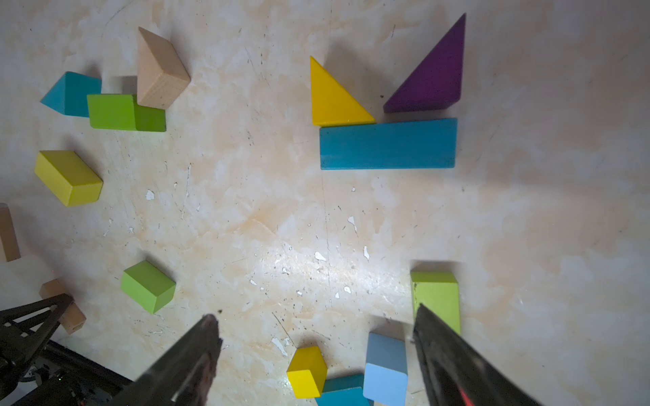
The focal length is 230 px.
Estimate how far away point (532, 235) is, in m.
0.153
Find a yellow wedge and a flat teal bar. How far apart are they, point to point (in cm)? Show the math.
Yellow wedge: pixel (334, 98), depth ~ 14.9 cm
Flat teal bar: pixel (387, 144), depth ~ 15.6 cm
Difference in the image plane ~ 4.5 cm
Depth difference = 15.6 - 14.9 = 0.7 cm
Total distance = sqrt(difference in the image plane**2 + depth difference**2) = sqrt(4.5**2 + 0.7**2) = 4.6 cm
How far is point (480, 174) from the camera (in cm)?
15.6
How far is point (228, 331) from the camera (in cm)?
25.0
